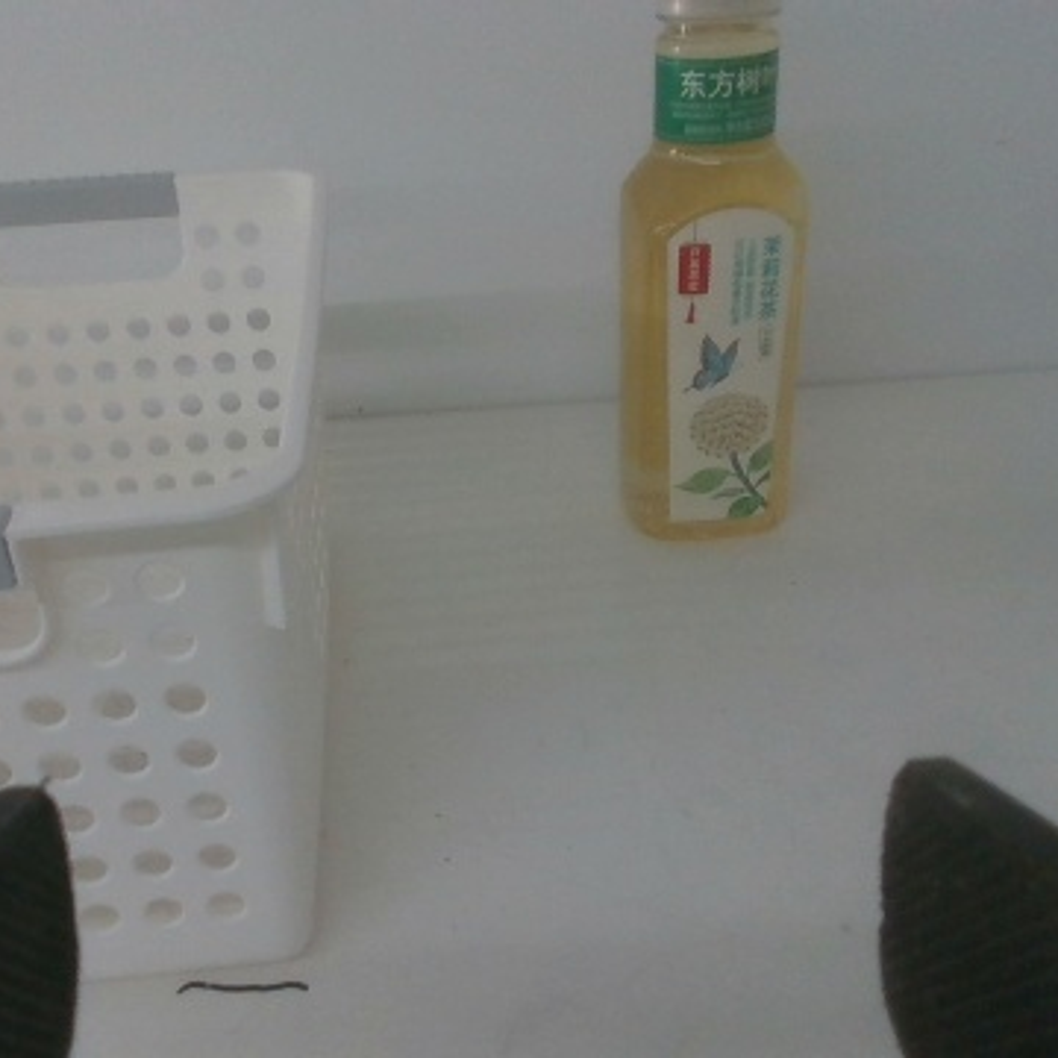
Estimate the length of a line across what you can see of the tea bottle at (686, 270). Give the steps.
Actual size ≈ 6.3 cm
Edge pixels: (621, 270), (803, 270)
Size in the image = 803 − 621 = 182 px
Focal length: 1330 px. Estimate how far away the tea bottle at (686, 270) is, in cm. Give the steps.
Depth = focal length × actual size / size in the image = 1330 × 6.3 / 182 = 46.0 cm
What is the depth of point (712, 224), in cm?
44.9
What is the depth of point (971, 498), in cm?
55.2
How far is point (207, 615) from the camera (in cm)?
26.9
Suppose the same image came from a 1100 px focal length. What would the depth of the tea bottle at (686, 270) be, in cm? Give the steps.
Depth = focal length × actual size / size in the image = 1100 × 6.3 / 182 = 38.1 cm
